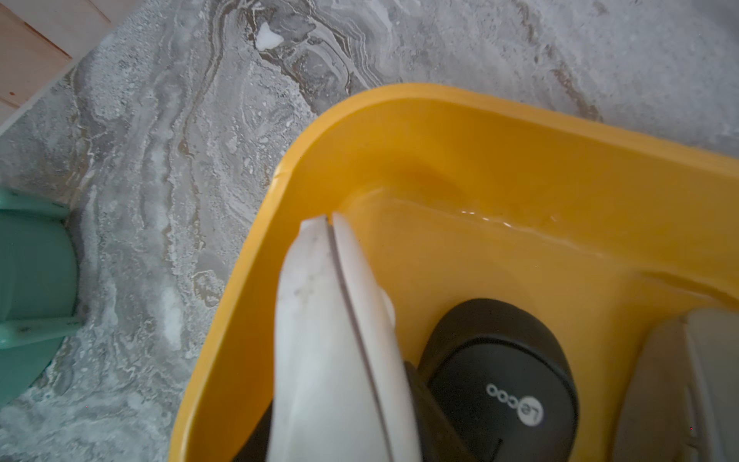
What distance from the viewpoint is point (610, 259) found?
0.419ft

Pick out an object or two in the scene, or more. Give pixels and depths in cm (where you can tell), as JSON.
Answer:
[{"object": "white mouse", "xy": [331, 339]}, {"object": "yellow storage box", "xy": [480, 153], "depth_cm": 10.3}, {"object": "black mouse", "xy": [499, 360]}]

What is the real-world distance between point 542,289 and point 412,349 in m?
0.071

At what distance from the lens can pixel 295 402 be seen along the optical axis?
0.061m

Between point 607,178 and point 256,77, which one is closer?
point 607,178

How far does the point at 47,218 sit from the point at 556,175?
270 millimetres

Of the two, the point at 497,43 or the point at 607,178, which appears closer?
the point at 607,178

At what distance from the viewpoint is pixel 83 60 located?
0.635 ft

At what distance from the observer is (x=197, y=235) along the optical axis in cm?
15.8

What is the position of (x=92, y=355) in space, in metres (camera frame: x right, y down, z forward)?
(-0.153, 0.070, 0.151)

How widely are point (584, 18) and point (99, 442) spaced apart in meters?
0.366

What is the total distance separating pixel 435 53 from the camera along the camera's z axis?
6.50 inches

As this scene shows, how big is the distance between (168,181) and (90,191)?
0.055 metres

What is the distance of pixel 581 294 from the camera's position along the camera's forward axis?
0.127 meters

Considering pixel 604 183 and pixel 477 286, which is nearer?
pixel 604 183

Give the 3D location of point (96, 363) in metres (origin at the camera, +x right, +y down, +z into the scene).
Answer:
(-0.150, 0.074, 0.150)

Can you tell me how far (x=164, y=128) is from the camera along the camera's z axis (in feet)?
0.573

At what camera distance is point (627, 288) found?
12.6cm
